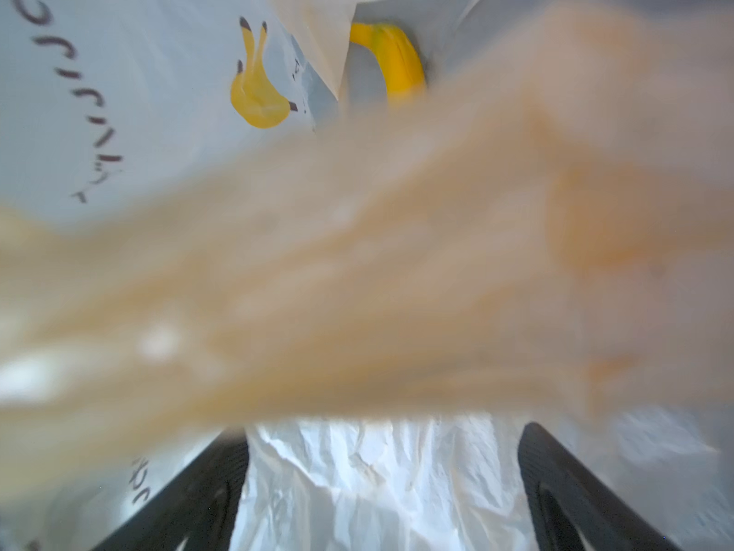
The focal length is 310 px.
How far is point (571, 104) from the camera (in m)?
0.168
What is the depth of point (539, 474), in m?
0.083
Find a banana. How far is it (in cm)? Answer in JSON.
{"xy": [382, 37], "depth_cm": 23.2}
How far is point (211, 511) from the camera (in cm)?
7.8
